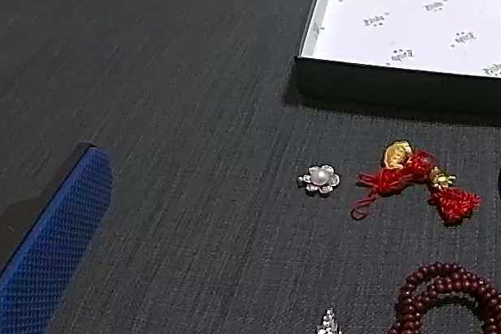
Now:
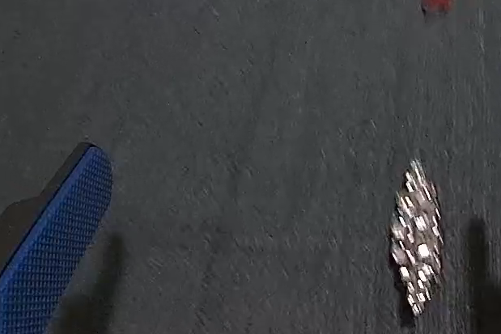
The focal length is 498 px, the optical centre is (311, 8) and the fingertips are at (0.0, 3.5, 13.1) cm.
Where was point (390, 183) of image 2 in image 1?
[315, 319]
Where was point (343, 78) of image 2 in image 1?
[295, 253]
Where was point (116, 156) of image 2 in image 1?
[151, 285]
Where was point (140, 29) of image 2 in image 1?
[166, 203]
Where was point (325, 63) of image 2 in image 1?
[285, 243]
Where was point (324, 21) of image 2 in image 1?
[287, 215]
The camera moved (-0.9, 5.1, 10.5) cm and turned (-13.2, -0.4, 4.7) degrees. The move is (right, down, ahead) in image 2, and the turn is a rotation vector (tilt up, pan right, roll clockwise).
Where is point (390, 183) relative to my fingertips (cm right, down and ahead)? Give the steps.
In image 1: (315, 319)
Lens distortion: large, but it mostly cancels out here
With the camera's turn undone = (315, 319) rotated by (13.2, 0.4, -4.7) degrees = (336, 176)
Shift in x = 336 - 390 = -54 px
Pixels from centre = 336 - 311 = 25 px
Depth = (focal length * move right - pixels from centre * move ahead) / shift = (498 * (-0.9) - 25 * 10.5) / (-54) = (-448.2 - 262.5) / (-54) = -710.7 / (-54) = 13.2 cm
Right of the camera ~ 2.2 cm
Down from the camera ~ 4.8 cm
Offset = (right, down, depth) - fingertips = (2.2, 4.8, 13.2) - (0.0, 3.5, 13.1) = (2.2, 1.3, 0.1) cm
Is that point where the fingertips would close? maybe
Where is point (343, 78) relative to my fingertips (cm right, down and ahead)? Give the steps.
In image 1: (295, 253)
Lens distortion: too large to triangulate
Depth ~ 16.3 cm
Right of the camera = (x - centre x) * depth / focal length = (343 - 311) * 16.3 / 498 = 1.0 cm
Down from the camera = (y - centre y) * depth / focal length = (78 - 8) * 16.3 / 498 = 2.3 cm
Offset = (right, down, depth) - fingertips = (1.0, 2.3, 16.3) - (0.0, 3.5, 13.1) = (1.0, -1.2, 3.2) cm
Is that point where the fingertips would close? no
